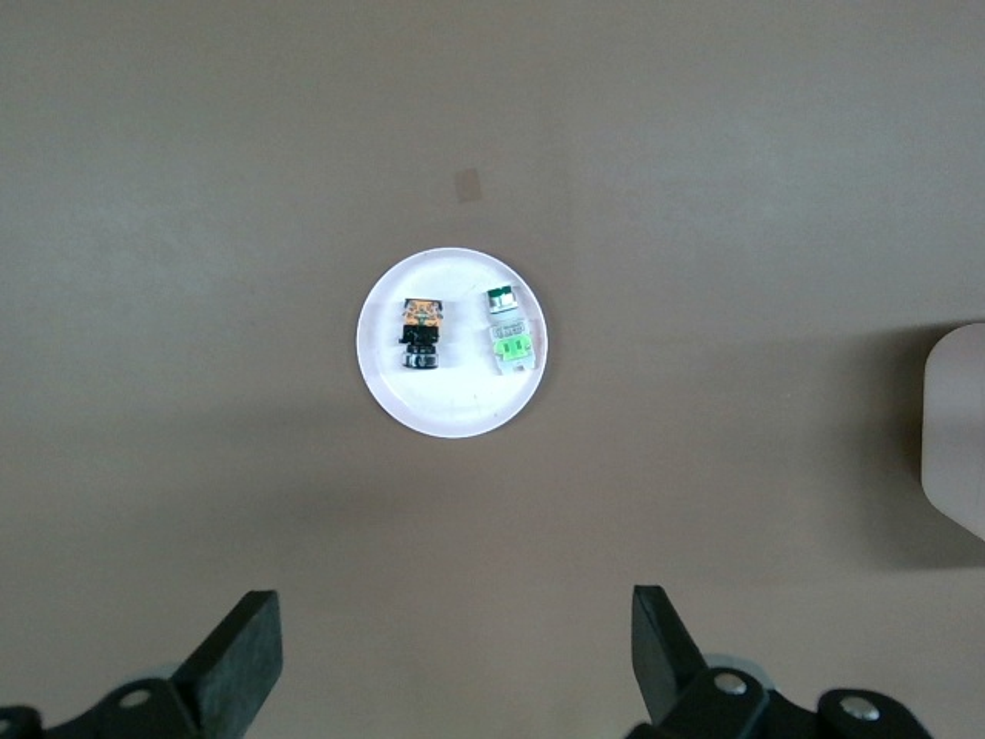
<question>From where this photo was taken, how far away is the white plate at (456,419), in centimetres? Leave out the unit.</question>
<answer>60.4</answer>
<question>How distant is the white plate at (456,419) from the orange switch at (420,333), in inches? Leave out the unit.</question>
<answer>3.8</answer>
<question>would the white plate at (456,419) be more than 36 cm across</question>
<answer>no</answer>
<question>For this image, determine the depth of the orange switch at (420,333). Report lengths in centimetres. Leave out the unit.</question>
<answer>57.1</answer>
